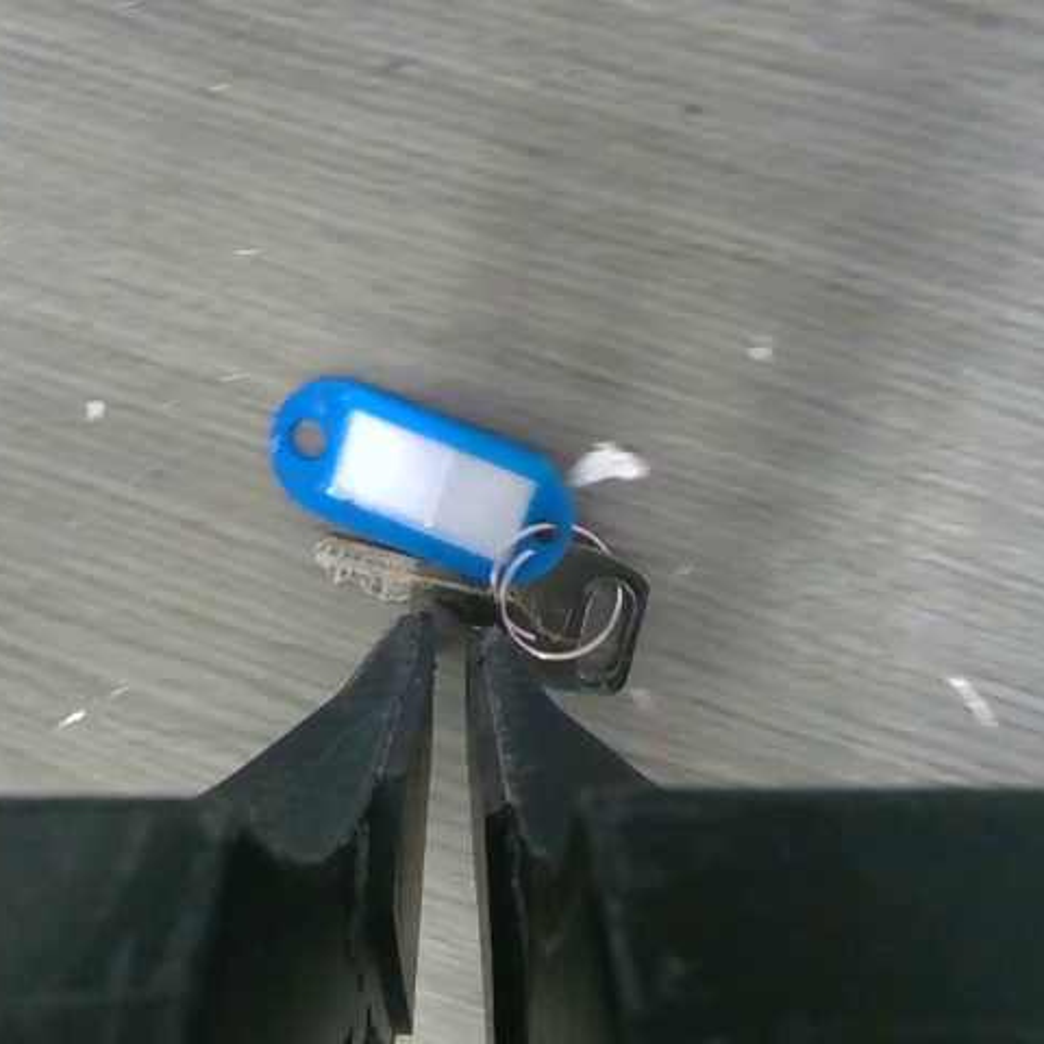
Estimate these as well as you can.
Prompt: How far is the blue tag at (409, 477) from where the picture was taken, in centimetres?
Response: 13.8

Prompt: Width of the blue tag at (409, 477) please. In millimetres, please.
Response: 21

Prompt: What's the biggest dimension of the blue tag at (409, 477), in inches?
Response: 1.9

